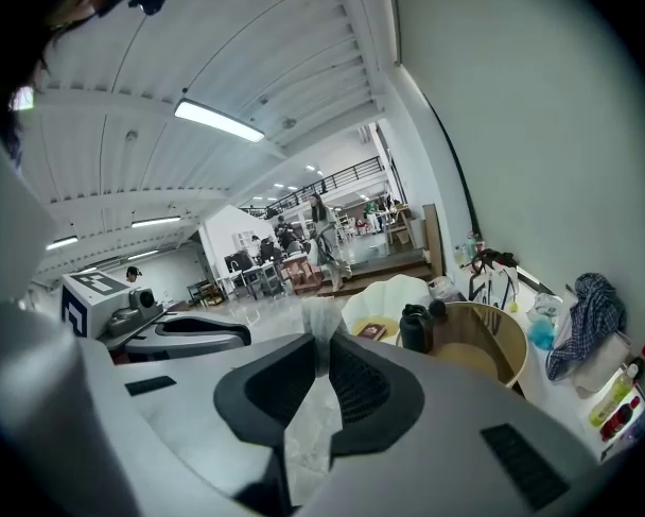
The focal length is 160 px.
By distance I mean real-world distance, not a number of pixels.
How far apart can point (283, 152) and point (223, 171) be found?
1259mm

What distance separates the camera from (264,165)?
2.933m

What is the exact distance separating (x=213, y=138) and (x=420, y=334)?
9.987ft

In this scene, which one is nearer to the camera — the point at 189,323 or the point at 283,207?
the point at 189,323

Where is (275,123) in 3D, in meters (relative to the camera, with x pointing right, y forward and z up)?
(-0.713, 1.954, 2.029)

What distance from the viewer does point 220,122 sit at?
1.234m

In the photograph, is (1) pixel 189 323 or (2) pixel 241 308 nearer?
(1) pixel 189 323

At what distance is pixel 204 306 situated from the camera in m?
4.713

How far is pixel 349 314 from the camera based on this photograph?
143.2 centimetres

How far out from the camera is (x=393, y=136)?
2212mm

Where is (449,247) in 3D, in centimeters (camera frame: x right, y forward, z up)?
(128.3, 138.4, 10.5)

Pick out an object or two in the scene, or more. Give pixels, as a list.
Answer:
- tea bag (319, 319)

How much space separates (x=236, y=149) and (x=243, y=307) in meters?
3.297

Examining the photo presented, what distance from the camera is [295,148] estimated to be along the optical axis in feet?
8.589

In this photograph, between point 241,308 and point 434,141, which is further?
point 241,308

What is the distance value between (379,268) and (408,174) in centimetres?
160.6

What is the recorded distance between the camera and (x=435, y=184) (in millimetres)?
1265

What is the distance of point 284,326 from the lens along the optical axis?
7.028 feet
